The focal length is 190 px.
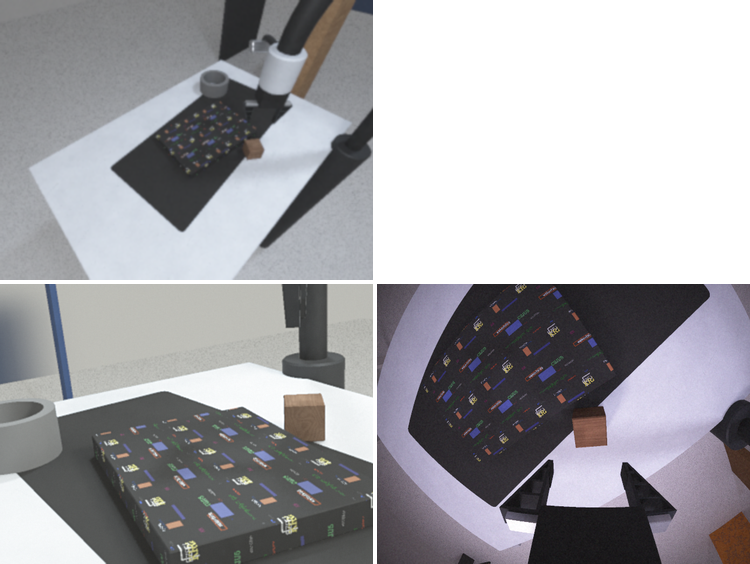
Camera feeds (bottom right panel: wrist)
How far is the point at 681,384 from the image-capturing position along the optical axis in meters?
0.217

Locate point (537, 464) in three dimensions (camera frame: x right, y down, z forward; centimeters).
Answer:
(-4.2, 6.4, 29.1)

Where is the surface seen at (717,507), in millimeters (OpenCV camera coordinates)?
(1710, 964, 1425)

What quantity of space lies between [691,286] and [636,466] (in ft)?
0.941

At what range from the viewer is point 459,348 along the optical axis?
21.0 cm

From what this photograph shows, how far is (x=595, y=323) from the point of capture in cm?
20.3

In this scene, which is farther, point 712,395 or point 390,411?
point 390,411

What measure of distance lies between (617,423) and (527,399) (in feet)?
0.411

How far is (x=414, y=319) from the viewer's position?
218 mm

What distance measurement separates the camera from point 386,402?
0.289m

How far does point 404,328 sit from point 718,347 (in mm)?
527

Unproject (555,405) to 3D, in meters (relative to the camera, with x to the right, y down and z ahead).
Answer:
(-0.010, -0.022, 0.226)

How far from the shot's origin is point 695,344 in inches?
7.56

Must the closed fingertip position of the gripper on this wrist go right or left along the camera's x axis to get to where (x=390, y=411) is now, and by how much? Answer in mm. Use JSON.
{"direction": "left", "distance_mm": 420}

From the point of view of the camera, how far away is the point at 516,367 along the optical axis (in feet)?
0.700

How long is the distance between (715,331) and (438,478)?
0.586 meters

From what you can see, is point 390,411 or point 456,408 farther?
point 390,411

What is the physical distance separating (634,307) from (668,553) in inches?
111.46

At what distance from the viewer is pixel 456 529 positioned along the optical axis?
2.030 meters

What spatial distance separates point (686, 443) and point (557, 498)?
0.241 metres

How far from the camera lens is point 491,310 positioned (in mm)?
188

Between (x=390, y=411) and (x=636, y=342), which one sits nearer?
(x=636, y=342)

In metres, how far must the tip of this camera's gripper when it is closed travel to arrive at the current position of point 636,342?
0.166

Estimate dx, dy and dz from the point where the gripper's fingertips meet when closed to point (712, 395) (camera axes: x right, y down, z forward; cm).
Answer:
(20.3, -7.9, 7.0)
